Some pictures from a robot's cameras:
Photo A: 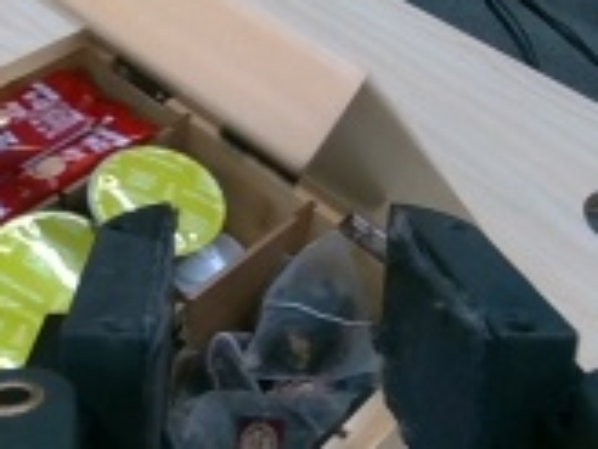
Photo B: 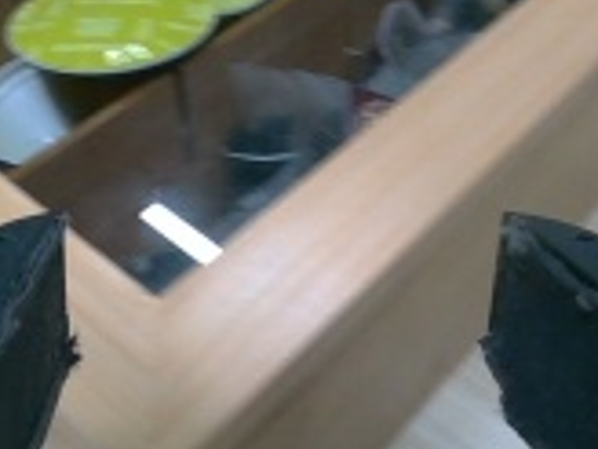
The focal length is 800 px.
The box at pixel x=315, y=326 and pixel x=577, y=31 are 10.1 cm apart.
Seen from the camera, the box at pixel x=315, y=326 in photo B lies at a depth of 12.8 cm.
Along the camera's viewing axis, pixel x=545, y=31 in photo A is 178.3 cm out.
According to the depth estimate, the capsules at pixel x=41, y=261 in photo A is 27.6 cm from the camera.
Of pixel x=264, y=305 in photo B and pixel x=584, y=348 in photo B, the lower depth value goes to pixel x=584, y=348 in photo B.
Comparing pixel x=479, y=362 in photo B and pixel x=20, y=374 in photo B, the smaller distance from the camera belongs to pixel x=20, y=374 in photo B.
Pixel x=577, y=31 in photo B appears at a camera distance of 18.4 cm.
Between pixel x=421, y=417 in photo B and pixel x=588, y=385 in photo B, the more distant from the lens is pixel x=421, y=417 in photo B.
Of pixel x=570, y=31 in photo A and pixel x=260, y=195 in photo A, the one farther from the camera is pixel x=570, y=31 in photo A.
